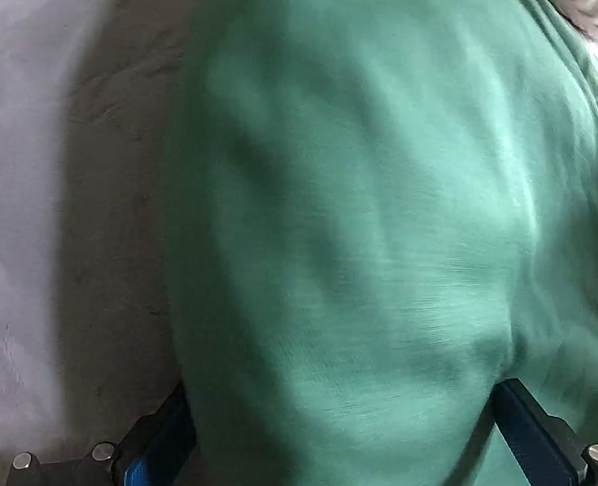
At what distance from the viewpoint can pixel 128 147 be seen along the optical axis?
93mm

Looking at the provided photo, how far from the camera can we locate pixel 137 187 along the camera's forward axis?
92mm

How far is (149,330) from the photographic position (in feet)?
0.279

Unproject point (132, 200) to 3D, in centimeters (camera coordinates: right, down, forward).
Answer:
(-4.9, -1.3, 9.1)

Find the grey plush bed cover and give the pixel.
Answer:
(20,183)

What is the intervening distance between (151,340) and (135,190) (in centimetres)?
4.3

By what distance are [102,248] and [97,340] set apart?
1.01 inches

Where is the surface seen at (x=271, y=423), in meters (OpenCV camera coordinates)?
(-0.006, 0.035, 0.060)

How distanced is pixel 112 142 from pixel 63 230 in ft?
0.100

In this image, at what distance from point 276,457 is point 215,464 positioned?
0.66 inches

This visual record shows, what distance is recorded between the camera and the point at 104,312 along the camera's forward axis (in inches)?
3.25

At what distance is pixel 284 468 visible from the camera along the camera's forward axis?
0.194ft

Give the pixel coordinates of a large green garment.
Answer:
[376,237]

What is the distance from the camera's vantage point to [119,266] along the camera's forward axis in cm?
8.6

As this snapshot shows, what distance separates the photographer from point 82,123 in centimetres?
9.1

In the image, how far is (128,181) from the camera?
91 mm
